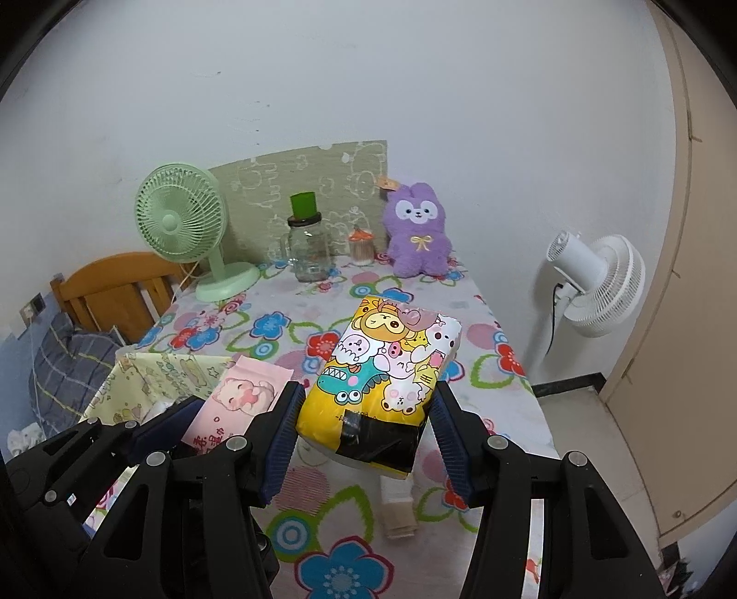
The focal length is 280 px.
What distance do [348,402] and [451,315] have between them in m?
0.390

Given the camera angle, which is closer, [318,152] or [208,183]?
[208,183]

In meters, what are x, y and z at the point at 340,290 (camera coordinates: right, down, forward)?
(-0.052, -0.051, 0.564)

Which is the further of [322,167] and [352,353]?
[322,167]

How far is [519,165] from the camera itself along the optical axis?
0.565 metres

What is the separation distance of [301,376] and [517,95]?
30.48 inches

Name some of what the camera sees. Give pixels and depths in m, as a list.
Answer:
- yellow tissue pack (382,368): 0.113 m

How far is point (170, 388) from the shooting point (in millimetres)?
300

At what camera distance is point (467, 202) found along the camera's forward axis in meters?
0.632

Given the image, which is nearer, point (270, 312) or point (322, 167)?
point (270, 312)

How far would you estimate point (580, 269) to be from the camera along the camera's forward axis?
1.734 ft

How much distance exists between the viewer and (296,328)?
467mm

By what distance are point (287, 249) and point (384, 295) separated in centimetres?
33.1

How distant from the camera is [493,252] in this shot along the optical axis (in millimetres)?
705

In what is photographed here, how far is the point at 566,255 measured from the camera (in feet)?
1.729

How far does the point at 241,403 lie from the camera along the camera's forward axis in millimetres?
133

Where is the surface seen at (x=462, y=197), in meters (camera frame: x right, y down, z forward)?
(0.236, -0.289, 0.627)

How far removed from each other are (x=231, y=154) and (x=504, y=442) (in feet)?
2.463
